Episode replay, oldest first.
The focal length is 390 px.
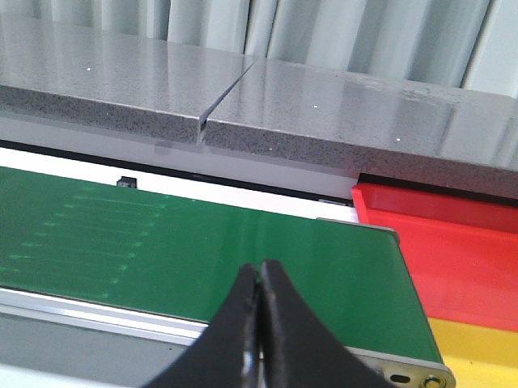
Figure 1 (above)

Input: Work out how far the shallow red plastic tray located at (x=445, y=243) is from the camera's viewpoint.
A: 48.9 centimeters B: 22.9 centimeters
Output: A: 48.9 centimeters
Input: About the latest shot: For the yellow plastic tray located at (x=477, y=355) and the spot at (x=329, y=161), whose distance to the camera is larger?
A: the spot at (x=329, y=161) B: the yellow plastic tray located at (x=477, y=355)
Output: A: the spot at (x=329, y=161)
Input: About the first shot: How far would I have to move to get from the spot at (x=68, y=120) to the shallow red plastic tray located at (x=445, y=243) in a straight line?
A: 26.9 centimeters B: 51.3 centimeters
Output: B: 51.3 centimeters
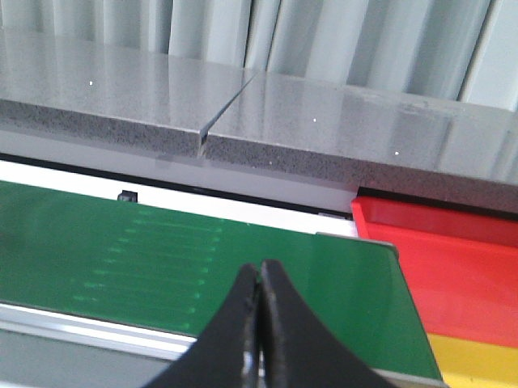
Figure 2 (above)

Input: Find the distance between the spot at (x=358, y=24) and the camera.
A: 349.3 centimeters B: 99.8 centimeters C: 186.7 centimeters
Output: B: 99.8 centimeters
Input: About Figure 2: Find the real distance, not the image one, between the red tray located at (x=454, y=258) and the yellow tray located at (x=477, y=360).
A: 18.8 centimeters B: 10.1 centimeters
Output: A: 18.8 centimeters
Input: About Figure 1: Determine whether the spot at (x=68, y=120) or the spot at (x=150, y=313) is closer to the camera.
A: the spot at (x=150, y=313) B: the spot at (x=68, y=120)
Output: A: the spot at (x=150, y=313)
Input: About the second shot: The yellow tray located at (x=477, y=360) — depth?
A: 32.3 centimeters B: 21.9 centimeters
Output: A: 32.3 centimeters
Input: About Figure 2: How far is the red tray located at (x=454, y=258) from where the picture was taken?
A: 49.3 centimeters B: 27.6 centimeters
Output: A: 49.3 centimeters
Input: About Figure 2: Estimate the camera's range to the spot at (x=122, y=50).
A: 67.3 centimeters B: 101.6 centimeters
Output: B: 101.6 centimeters
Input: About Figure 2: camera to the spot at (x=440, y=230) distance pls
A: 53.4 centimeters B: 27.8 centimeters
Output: A: 53.4 centimeters
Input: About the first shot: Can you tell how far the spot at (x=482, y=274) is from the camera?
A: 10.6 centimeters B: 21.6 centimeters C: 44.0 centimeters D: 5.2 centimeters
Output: C: 44.0 centimeters
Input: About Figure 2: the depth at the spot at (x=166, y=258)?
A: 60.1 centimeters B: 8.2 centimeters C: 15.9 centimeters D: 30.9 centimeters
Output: D: 30.9 centimeters
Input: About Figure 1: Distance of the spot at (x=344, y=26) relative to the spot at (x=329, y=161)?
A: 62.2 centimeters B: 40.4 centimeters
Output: A: 62.2 centimeters
